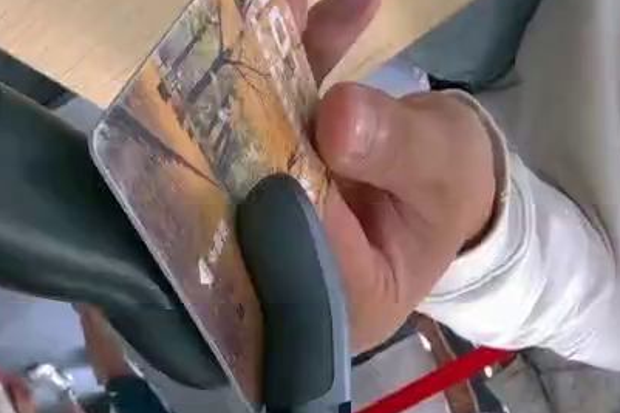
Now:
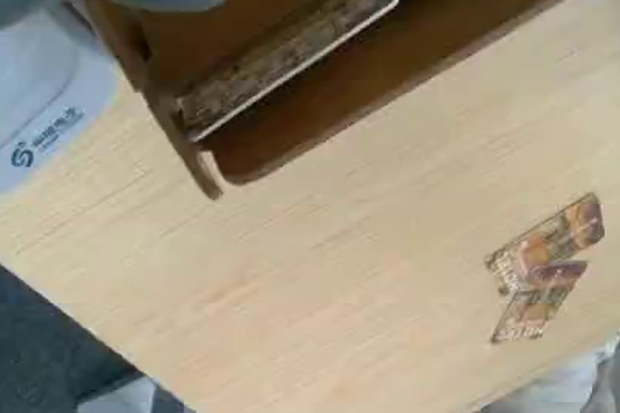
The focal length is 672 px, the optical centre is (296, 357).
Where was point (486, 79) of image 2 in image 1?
out of view
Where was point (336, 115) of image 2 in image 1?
out of view
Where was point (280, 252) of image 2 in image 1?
out of view
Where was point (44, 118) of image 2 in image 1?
out of view
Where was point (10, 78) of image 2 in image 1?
out of view
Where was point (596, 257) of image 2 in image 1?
out of view
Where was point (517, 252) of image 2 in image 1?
out of view
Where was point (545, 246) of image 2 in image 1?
out of view
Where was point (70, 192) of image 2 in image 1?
out of view
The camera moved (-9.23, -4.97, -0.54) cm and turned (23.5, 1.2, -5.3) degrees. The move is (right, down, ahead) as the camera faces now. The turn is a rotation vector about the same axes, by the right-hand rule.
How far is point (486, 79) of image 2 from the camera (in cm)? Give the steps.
Same point in image 1: out of view, so can't triangulate
Estimated depth ≈ 35.5 cm
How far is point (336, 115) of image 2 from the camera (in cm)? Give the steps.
Same point in image 1: out of view, so can't triangulate
Estimated depth ≈ 18.2 cm
